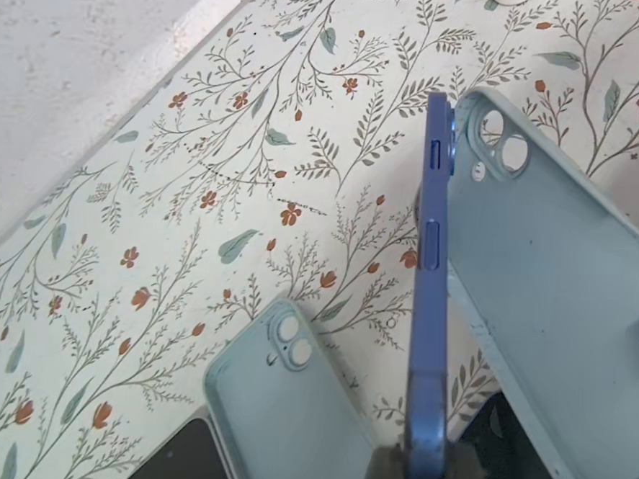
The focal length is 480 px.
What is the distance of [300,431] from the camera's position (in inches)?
11.37

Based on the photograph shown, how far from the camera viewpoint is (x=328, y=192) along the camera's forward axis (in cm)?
34.6

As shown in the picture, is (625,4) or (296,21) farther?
(296,21)

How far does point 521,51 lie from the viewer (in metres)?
0.307

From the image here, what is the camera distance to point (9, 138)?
520 mm

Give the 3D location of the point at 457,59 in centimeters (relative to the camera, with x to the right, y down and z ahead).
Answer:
(10.0, -12.4, 33.5)

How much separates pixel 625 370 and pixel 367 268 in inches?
7.10

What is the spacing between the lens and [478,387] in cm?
24.5

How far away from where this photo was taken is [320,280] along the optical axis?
32.0 centimetres

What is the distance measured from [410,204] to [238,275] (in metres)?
0.129

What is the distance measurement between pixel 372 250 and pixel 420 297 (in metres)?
0.200

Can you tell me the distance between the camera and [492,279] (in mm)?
174

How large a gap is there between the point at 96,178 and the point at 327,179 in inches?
9.57

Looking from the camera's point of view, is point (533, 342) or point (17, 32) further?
point (17, 32)

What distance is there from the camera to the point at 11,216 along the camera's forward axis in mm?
525

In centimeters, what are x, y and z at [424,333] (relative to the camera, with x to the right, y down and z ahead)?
(2.3, 1.9, 10.4)

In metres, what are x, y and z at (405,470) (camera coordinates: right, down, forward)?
(0.016, 0.037, 0.086)

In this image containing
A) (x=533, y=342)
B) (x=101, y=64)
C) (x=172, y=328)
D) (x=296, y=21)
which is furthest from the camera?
(x=101, y=64)

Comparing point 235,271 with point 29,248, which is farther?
point 29,248

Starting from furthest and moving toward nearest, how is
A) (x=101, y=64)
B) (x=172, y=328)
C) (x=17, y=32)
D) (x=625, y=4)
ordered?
(x=101, y=64), (x=17, y=32), (x=172, y=328), (x=625, y=4)

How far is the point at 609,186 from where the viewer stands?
24.4 centimetres

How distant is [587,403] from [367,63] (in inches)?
11.72

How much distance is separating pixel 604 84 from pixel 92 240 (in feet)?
1.347
